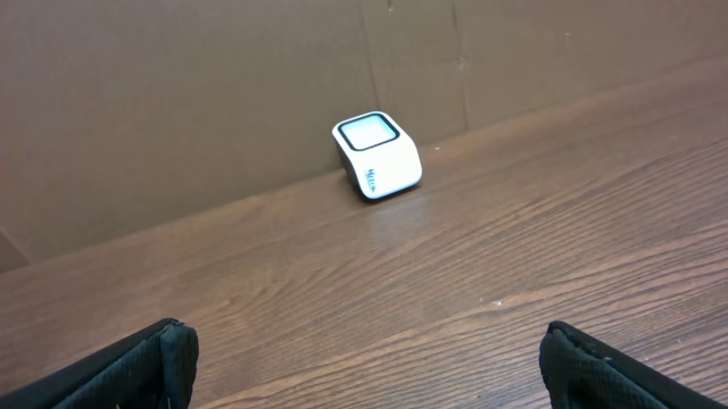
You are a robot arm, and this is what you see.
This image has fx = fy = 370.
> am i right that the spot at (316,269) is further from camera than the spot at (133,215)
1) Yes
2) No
2
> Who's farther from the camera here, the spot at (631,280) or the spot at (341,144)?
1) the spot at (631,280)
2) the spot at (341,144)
2
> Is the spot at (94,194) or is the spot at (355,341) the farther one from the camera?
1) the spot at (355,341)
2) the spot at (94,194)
2
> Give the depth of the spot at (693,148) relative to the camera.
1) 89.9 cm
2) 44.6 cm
2
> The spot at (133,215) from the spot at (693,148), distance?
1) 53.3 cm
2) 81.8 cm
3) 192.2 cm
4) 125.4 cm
2
